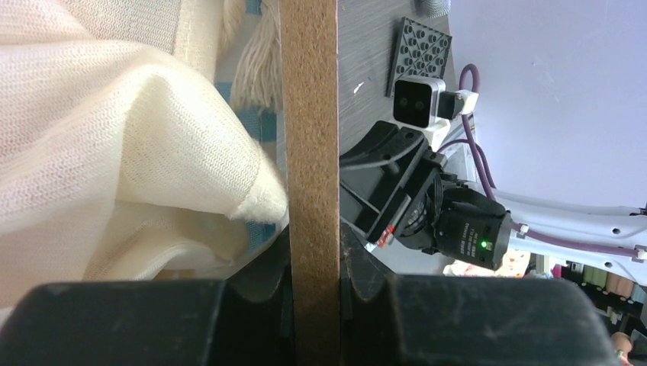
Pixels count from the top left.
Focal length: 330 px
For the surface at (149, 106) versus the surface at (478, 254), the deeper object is the surface at (478, 254).
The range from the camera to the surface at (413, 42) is 55.6 centimetres.
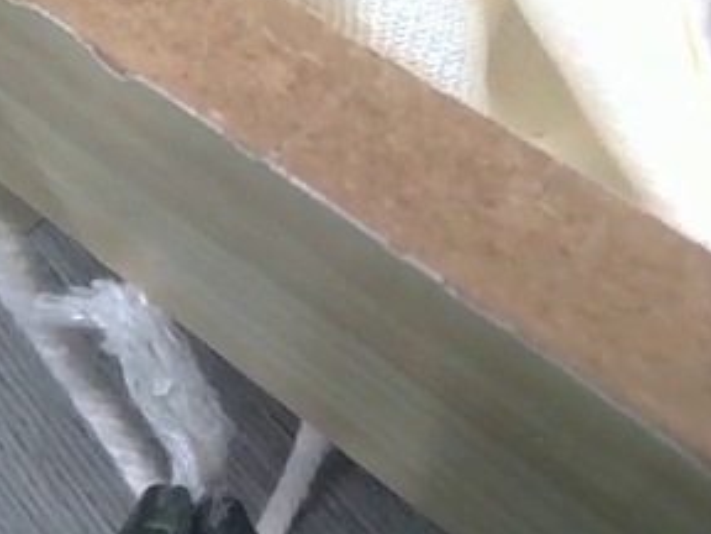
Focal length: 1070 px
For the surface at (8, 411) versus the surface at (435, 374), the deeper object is the surface at (8, 411).
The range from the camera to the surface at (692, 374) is 6.7 centimetres.
